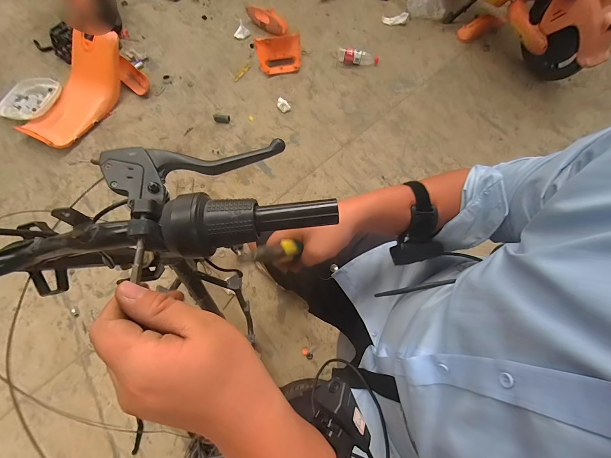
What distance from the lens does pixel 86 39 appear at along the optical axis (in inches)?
51.89

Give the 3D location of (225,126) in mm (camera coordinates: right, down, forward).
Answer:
(-396, -510, 1367)

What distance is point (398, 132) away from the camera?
132.8 centimetres

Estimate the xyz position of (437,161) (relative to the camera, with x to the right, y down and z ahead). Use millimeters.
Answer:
(613, -313, 1276)

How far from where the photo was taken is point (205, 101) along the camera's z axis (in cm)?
142.8

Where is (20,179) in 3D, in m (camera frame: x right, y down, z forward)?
(-1.318, -0.231, 1.276)

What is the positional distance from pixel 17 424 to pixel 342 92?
1837mm

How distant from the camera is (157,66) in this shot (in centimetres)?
153.9

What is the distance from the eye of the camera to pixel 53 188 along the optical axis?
4.174ft

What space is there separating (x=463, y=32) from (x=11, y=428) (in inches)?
105.51

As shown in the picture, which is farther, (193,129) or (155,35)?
(155,35)

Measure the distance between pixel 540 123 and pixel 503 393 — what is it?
1.632m

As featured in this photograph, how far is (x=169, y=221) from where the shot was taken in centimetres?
20.7

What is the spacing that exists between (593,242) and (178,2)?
7.650 feet

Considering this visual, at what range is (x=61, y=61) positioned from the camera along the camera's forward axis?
155.7 centimetres

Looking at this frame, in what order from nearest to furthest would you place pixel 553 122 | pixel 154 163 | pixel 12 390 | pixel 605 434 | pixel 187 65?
pixel 605 434
pixel 154 163
pixel 12 390
pixel 553 122
pixel 187 65

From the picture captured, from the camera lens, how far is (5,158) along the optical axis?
52.12 inches

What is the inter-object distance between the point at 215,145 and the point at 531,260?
4.355ft

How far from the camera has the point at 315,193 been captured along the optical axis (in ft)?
4.009

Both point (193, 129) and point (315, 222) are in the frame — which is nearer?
point (315, 222)

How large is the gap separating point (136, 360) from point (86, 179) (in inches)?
57.77

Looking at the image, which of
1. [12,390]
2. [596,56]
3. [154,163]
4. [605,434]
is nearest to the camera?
[605,434]

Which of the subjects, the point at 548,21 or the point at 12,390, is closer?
the point at 12,390
